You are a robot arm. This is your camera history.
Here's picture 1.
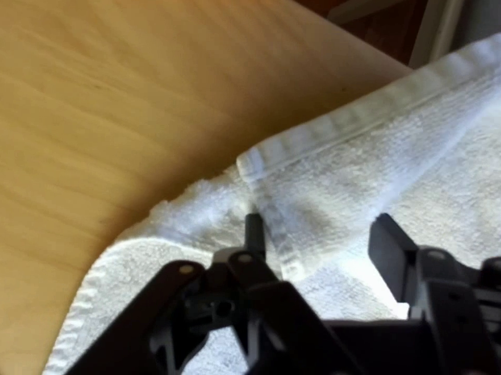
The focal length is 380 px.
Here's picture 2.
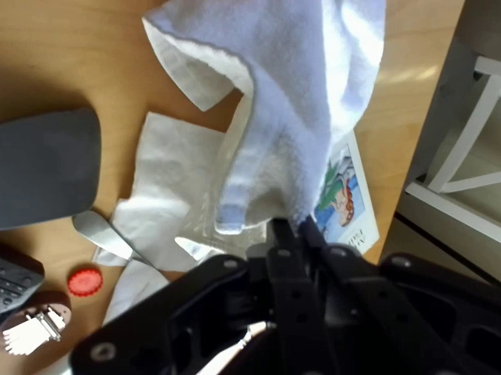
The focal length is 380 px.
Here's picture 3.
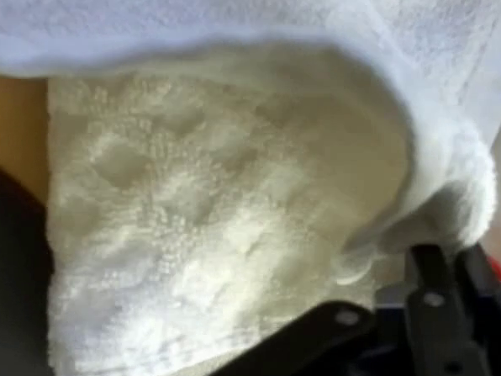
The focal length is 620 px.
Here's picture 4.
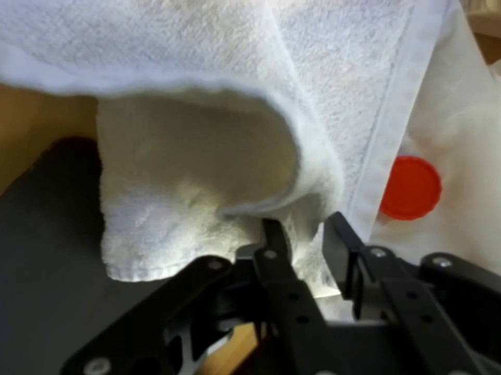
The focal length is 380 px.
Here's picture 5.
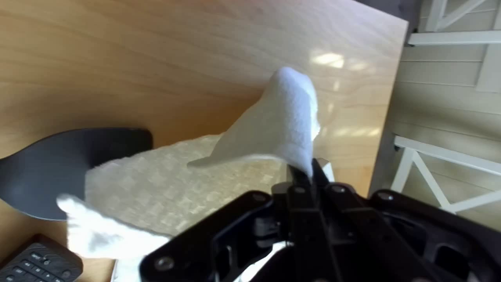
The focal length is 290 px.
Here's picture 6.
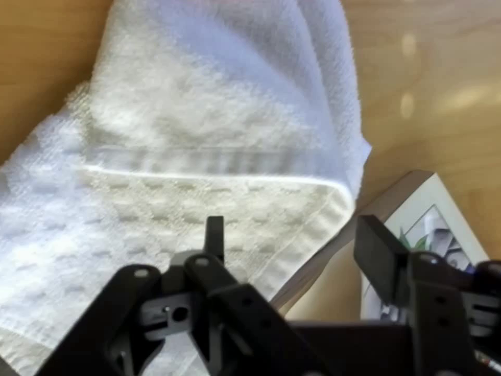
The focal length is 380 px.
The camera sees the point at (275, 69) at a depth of 0.168 m.
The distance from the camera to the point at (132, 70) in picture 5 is 0.268 m.
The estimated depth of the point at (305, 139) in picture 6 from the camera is 0.165 m.
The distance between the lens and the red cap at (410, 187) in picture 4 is 0.188 m.
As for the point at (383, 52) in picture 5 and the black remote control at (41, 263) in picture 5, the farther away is the point at (383, 52) in picture 5.
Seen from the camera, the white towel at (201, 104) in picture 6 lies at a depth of 0.165 m.
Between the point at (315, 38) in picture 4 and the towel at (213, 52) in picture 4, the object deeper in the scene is the point at (315, 38) in picture 4.
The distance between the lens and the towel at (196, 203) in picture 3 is 0.178 m.
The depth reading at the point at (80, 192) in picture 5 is 0.252 m.
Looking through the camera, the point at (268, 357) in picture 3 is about 0.107 m away.
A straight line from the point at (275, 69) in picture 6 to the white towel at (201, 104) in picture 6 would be 0.036 m long.
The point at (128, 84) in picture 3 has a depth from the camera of 0.177 m.
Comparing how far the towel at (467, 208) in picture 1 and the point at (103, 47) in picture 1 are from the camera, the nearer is the point at (103, 47) in picture 1.
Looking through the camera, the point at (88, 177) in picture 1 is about 0.156 m away.
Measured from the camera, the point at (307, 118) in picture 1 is 0.183 m away.
